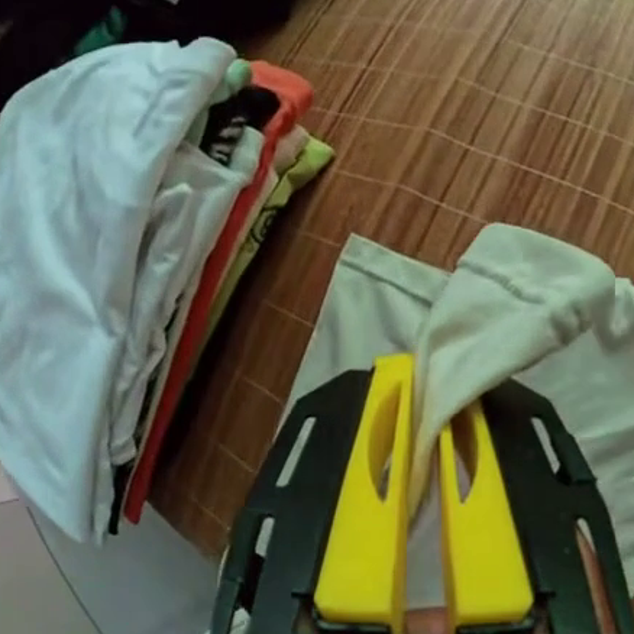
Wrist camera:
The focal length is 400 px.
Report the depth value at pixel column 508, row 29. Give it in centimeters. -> The depth is 30.9 centimeters.
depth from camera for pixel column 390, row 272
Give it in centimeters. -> 31.1 centimeters, roughly.
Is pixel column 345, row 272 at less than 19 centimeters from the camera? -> no
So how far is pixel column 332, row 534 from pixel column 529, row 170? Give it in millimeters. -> ~317 millimeters
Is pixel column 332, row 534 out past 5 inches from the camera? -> no
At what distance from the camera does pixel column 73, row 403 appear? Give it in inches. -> 12.2 inches from the camera.
